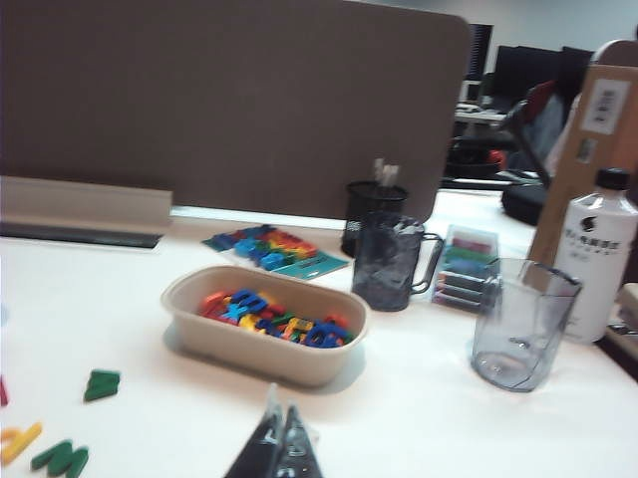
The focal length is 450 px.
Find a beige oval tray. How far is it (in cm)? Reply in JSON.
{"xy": [198, 343], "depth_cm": 39.9}
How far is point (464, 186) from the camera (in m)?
1.155
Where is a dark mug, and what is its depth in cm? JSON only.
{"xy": [389, 263], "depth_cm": 50.5}
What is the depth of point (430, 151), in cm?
71.9
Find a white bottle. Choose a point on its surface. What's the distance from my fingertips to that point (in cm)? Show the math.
Where the fingertips would meet: at (282, 413), depth ≈ 9.6 cm
White bottle: at (596, 259), depth ≈ 47.3 cm
Forward = object depth - fingertip depth = 47.3 - 9.6 = 37.7 cm
Right of the fingertips ≈ 29.1 cm
Down from the fingertips ≈ -1.4 cm
Distance = sqrt(forward^2 + right^2 + down^2) = sqrt(37.7^2 + 29.1^2 + (-1.4)^2) = 47.6 cm
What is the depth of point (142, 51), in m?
0.634
